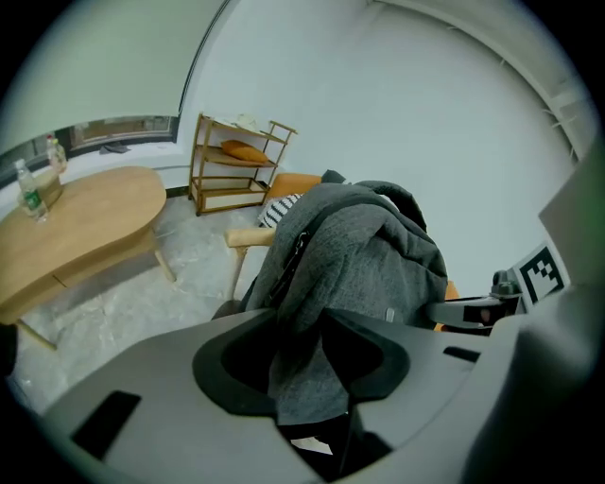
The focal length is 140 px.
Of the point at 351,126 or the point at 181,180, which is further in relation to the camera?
the point at 351,126

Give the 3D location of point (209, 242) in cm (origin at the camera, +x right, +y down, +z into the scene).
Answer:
(-76.8, 0.5, 104.2)

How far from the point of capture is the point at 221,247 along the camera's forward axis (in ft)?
3.524

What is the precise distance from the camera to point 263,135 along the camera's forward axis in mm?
1030

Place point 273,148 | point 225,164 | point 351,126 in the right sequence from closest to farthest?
1. point 225,164
2. point 351,126
3. point 273,148

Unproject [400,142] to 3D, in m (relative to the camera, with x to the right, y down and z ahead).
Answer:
(0.978, -1.013, 1.116)

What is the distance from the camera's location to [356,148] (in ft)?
4.434

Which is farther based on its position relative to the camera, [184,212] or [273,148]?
[273,148]

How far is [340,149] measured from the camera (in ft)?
4.703

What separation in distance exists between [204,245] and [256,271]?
0.472 m

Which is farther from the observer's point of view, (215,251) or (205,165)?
(205,165)

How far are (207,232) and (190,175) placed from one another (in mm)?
597

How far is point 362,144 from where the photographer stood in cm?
130.6

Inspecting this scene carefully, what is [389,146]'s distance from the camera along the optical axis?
118.5cm

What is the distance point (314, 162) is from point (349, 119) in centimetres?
64.3

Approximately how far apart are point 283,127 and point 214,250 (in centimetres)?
138.1

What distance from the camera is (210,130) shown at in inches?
27.45

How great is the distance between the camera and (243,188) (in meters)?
1.695

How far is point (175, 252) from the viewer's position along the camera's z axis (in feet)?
2.759

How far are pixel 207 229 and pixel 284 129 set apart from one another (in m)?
1.402

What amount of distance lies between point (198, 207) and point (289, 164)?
1252 mm

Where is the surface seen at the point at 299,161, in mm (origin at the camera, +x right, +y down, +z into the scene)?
(-61, -1048, 1711)

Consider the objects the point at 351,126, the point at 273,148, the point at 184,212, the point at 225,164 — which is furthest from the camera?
the point at 273,148
